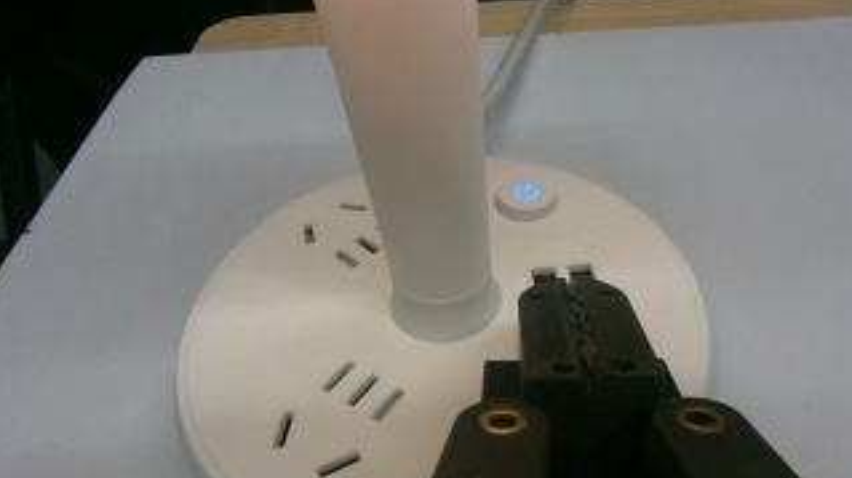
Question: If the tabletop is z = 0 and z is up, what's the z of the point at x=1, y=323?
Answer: Around 0 mm.

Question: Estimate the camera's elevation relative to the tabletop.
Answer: Around 128 mm.

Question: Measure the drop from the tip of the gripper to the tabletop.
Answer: Around 38 mm.

